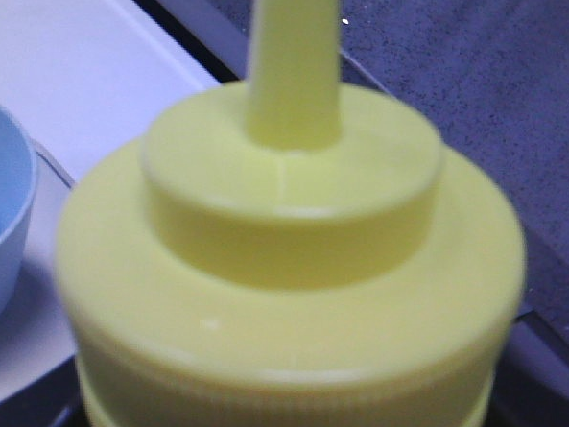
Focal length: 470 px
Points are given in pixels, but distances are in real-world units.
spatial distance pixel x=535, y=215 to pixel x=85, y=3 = 34.2 cm.
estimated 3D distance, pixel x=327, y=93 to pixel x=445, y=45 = 29.8 cm.
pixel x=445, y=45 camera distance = 32.3 cm.
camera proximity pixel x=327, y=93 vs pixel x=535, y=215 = Pixel x=327, y=93.
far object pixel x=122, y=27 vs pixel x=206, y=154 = Pixel x=122, y=27.
